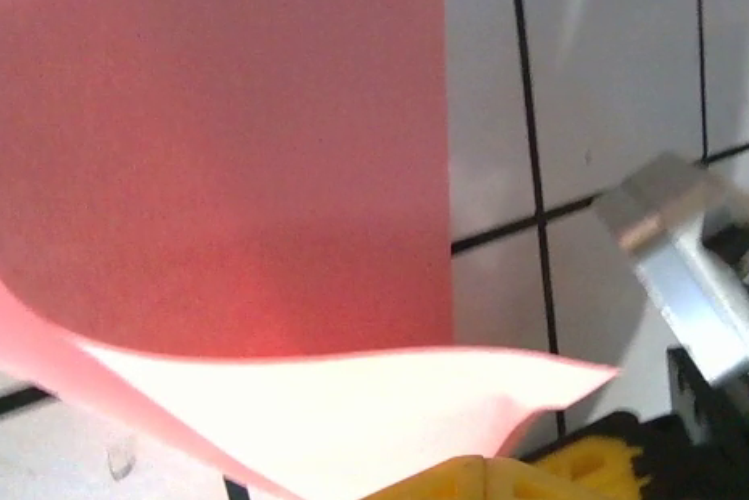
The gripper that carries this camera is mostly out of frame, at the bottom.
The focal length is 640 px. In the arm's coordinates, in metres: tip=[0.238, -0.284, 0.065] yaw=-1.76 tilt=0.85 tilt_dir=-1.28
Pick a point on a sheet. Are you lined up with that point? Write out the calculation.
Sheet: pixel (197, 110)
Spot straight below the gripper: (284, 400)
Gap right in the picture ≈ -0.016 m
Gap up in the picture ≈ 0.059 m
Picture right, in the arm's axes = (cos(yaw), sin(yaw)) = (cos(-1.76), sin(-1.76)) = (-0.188, -0.982)
Picture up, in the arm's axes = (-sin(yaw), cos(yaw)) = (0.982, -0.188)
Move = gap right × picture right + gap up × picture up = -0.016 × (-0.188, -0.982) + 0.059 × (0.982, -0.188) = (0.061, 0.005) m
New position = tip + move = (0.238, -0.284) + (0.061, 0.005) = (0.299, -0.279) m
Distance to move = √(0.061² + 0.005²) = 0.061 m
Lined up (within 0.02 m)? 0.061 ≥ 0.02, so no
